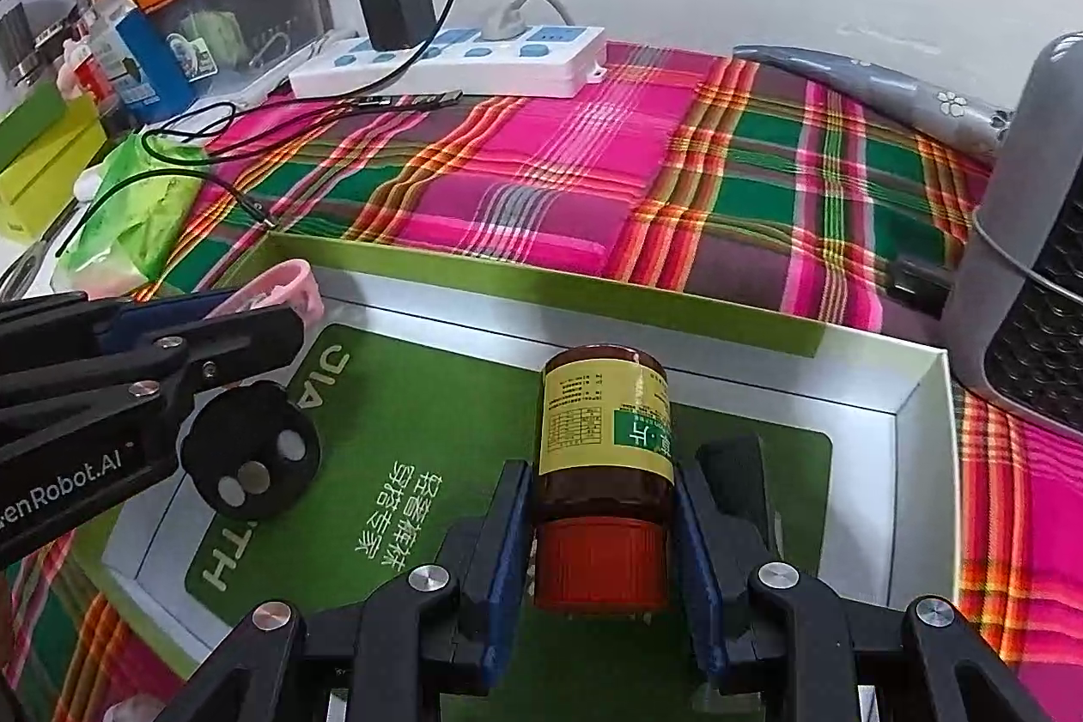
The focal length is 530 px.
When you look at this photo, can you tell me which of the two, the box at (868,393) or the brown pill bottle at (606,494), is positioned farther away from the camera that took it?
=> The farther one is the box.
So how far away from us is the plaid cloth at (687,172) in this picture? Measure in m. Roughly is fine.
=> Around 0.25 m.
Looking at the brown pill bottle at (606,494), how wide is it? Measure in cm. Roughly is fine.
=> roughly 3 cm
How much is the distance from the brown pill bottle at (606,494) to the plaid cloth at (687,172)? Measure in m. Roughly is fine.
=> Looks like 0.19 m.
